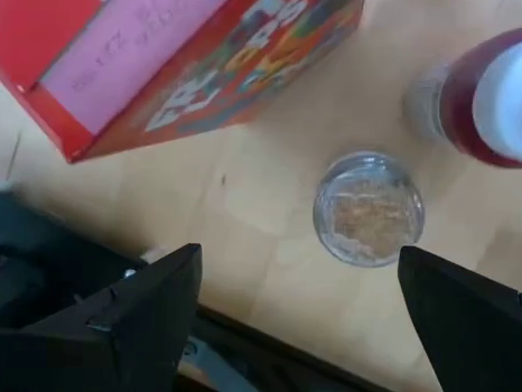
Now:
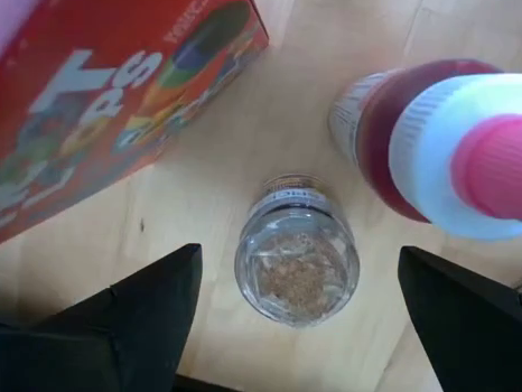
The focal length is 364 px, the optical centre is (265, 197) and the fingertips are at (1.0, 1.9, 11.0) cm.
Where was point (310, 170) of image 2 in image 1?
[382, 143]
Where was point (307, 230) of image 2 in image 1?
[383, 178]
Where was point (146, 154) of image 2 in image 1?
[247, 106]
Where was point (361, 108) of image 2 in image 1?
[447, 70]
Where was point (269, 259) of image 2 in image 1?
[346, 200]
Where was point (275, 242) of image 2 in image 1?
[353, 186]
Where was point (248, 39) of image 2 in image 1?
[350, 13]
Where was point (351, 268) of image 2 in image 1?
[416, 222]
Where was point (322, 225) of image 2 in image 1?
[396, 178]
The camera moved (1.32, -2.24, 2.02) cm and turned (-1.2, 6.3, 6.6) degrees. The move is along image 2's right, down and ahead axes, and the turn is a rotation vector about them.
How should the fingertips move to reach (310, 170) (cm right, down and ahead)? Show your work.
In image 1: (382, 143)
Lens distortion: small
Without the rotation = (382, 143) rotated by (1.2, -6.3, -6.6) degrees = (332, 126)
Disparity in y = 126 - 170 = -44 px
Pixels from centre = 126 - 197 = -71 px
Depth = (focal length × move down - pixels from centre × move ahead) / disparity = (364 × (-2.24) - (-71) × 2.02) / (-44) = (-815.36 - (-143.42)) / (-44) = -671.94 / (-44) = 15.3 cm
Right of the camera = (x - centre x) × depth / focal length = (310 - 265) × 15.3 / 364 = 1.9 cm
Down from the camera = (y - centre y) × depth / focal length = (170 - 197) × 15.3 / 364 = -1.1 cm
Offset = (right, down, depth) - fingertips = (1.9, -1.1, 15.3) - (1.0, 1.9, 11.0) = (0.9, -3.0, 4.3) cm
If I closed now, would that point be between the fingertips? no
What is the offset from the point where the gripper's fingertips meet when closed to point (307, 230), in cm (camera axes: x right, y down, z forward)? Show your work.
In image 1: (383, 178)
Lens distortion: small
Without the rotation = (383, 178) rotated by (1.2, -6.3, -6.6) degrees = (337, 160)
Disparity in y = 160 - 230 = -70 px
Pixels from centre = 160 - 197 = -37 px
Depth = (focal length × move down - pixels from centre × move ahead) / disparity = (364 × (-2.24) - (-37) × 2.02) / (-70) = (-815.36 - (-74.74)) / (-70) = -740.62 / (-70) = 10.6 cm
Right of the camera = (x - centre x) × depth / focal length = (307 - 265) × 10.6 / 364 = 1.2 cm
Down from the camera = (y - centre y) × depth / focal length = (230 - 197) × 10.6 / 364 = 1.0 cm
Offset = (right, down, depth) - fingertips = (1.2, 1.0, 10.6) - (1.0, 1.9, 11.0) = (0.2, -0.9, -0.4) cm
If I closed now, would that point be between the fingertips? maybe
